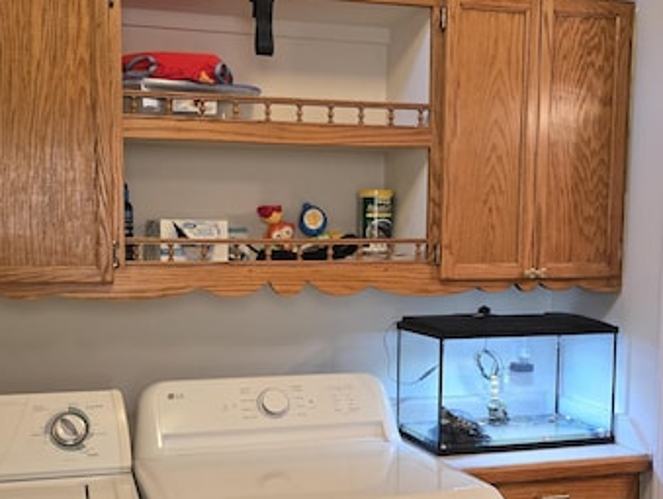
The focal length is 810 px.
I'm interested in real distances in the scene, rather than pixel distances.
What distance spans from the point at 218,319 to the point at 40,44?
2.76 feet

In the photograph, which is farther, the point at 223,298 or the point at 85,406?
the point at 223,298

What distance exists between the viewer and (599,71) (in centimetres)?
220

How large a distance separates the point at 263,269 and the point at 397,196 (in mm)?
513

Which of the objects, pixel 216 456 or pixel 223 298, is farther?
pixel 223 298

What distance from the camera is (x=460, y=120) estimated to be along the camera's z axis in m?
2.07

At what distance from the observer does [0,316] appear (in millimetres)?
2021

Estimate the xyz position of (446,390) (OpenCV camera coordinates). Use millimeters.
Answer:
(339, 417, 2379)

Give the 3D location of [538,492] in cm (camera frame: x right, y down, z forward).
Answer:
(52, 61, 202)

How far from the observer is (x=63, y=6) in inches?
69.7

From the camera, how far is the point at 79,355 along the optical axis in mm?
2082

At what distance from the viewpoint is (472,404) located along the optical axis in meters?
2.36

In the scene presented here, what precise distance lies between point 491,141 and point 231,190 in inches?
27.5

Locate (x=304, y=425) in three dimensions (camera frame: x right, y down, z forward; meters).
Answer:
(-0.07, 0.44, 1.99)

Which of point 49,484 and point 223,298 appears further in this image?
point 223,298

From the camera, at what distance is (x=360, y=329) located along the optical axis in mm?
2341

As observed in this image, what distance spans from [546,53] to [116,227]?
117 cm

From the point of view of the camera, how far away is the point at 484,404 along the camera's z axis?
235cm

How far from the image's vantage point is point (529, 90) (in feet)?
6.97

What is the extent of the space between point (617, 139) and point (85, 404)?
152 centimetres

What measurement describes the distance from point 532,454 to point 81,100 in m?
1.40
